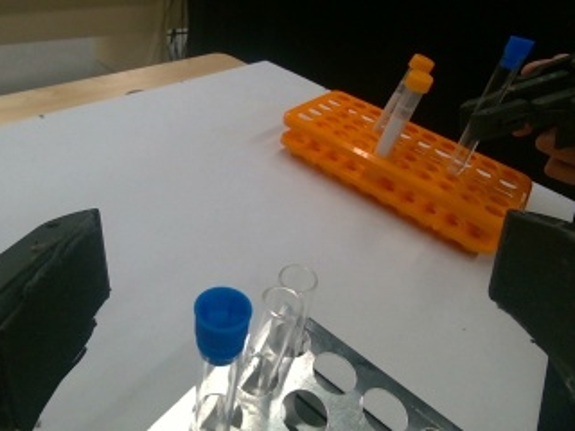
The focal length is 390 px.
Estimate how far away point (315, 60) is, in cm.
130.6
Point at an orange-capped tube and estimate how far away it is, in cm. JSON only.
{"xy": [419, 81], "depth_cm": 32.3}
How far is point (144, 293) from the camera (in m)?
0.266
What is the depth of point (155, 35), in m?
1.804
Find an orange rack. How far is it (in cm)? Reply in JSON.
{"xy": [457, 205], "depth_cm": 34.0}
